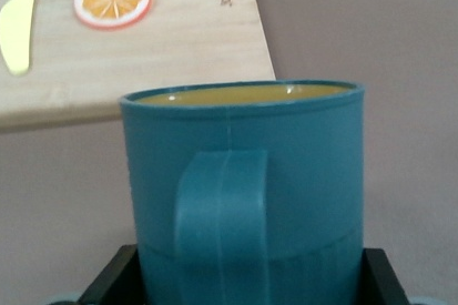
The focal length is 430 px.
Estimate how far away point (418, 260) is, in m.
0.241
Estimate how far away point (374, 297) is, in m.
0.132
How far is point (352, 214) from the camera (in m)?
0.126
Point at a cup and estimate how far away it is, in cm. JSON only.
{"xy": [245, 171], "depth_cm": 10.2}
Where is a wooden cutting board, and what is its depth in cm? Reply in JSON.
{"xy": [201, 32], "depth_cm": 31.8}
